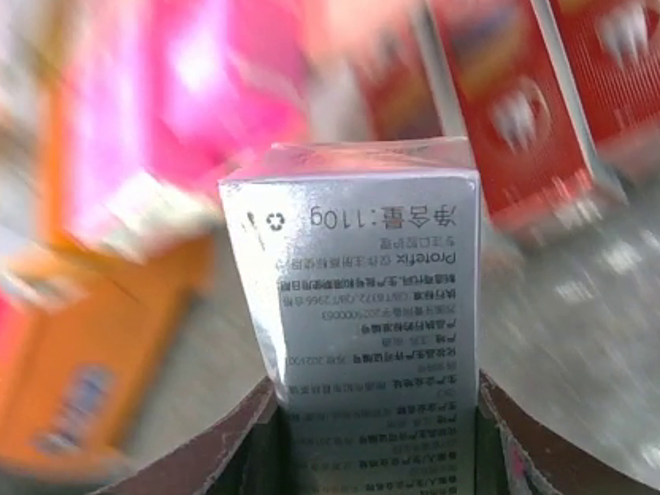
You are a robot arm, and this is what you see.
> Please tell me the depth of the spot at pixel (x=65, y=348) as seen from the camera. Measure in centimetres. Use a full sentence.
The estimated depth of the spot at pixel (x=65, y=348) from the camera is 56.9 cm.
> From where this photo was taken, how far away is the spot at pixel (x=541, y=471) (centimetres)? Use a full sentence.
The depth of the spot at pixel (x=541, y=471) is 8.0 cm.
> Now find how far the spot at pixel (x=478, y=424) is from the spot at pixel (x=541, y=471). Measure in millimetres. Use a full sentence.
The 3D distance between the spot at pixel (x=541, y=471) and the spot at pixel (x=478, y=424) comes to 29 mm.
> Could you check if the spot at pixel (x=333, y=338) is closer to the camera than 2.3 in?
no
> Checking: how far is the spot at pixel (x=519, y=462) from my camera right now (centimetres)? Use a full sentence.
Looking through the camera, the spot at pixel (x=519, y=462) is about 8.4 cm away.
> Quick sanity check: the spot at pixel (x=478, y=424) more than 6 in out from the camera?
no
